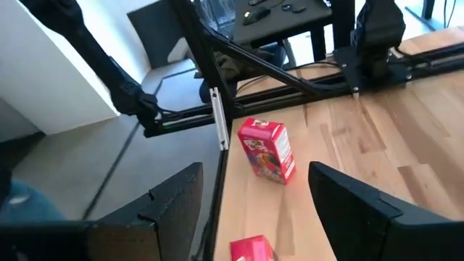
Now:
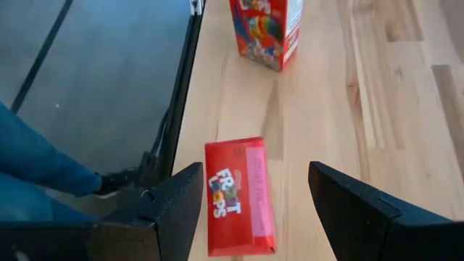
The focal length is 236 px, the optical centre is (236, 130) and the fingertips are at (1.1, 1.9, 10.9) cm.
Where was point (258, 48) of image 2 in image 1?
[267, 171]
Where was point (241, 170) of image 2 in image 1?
[251, 256]
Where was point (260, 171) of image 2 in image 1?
[262, 257]
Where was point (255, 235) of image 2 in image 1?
out of view
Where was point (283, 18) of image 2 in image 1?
[276, 154]
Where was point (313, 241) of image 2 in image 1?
out of view
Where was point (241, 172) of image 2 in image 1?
[251, 258]
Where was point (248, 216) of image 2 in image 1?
out of view
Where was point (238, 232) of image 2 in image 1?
out of view
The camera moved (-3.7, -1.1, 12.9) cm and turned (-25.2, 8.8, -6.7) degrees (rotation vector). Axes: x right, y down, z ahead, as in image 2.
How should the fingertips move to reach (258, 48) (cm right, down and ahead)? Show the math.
Match in image 1: (267, 171)
Lens distortion: small
Corrected for the turn = (267, 171) rotated by (25.2, -8.8, 6.7) degrees = (231, 67)
Parallax in x = 231 - 258 = -27 px
Pixels from centre = 231 - 236 = -5 px
Depth = (focal length * move right - pixels from centre * move ahead) / parallax = (236 * (-3.7) - (-5) * 12.9) / (-27) = (-873.2 - (-64.5)) / (-27) = -808.7 / (-27) = 30.0 cm
Right of the camera = (x - centre x) * depth / focal length = (258 - 236) * 30.0 / 236 = 2.8 cm
Down from the camera = (y - centre y) * depth / focal length = (48 - 130) * 30.0 / 236 = -10.4 cm
From the fingertips = (right, down, depth) - fingertips = (2.8, -10.4, 30.0) - (1.1, 1.9, 10.9) = (1.7, -12.3, 19.1) cm
If I closed now, would that point be between the fingertips? no
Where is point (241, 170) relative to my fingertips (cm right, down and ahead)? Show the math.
Match in image 1: (251, 256)
Lens distortion: small
Corrected for the turn = (251, 256) rotated by (25.2, -8.8, 6.7) degrees = (207, 141)
Parallax in x = 207 - 241 = -34 px
Pixels from centre = 207 - 236 = -29 px
Depth = (focal length * move right - pixels from centre * move ahead) / parallax = (236 * (-3.7) - (-29) * 12.9) / (-34) = (-873.2 - (-374.1)) / (-34) = -499.1 / (-34) = 14.7 cm
Right of the camera = (x - centre x) * depth / focal length = (241 - 236) * 14.7 / 236 = 0.3 cm
Down from the camera = (y - centre y) * depth / focal length = (170 - 130) * 14.7 / 236 = 2.5 cm
From the fingertips = (right, down, depth) - fingertips = (0.3, 2.5, 14.7) - (1.1, 1.9, 10.9) = (-0.8, 0.6, 3.8) cm
If I closed now, would that point be between the fingertips? no
